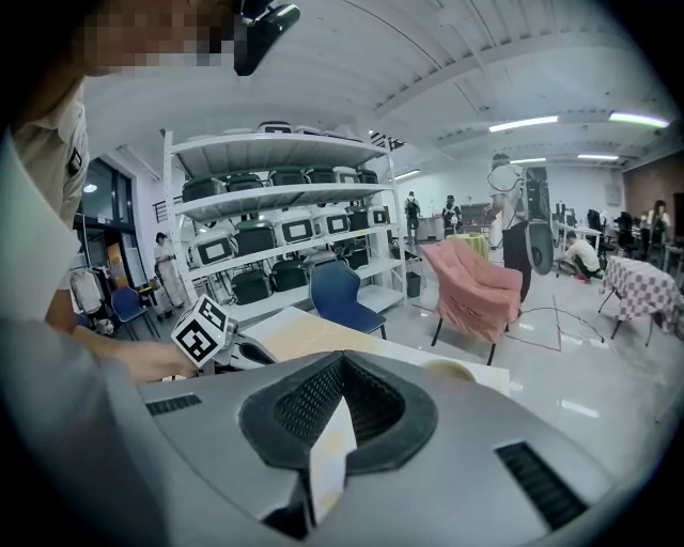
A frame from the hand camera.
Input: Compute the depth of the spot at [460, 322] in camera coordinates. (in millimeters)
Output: 1003 mm
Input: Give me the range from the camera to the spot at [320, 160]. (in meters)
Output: 1.537 m
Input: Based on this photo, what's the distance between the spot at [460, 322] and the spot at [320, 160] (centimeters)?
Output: 199.6 cm
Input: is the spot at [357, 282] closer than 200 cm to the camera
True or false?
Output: True
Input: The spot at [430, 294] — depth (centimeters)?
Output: 214.8 cm
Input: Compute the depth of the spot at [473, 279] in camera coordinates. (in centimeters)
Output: 120.5 cm
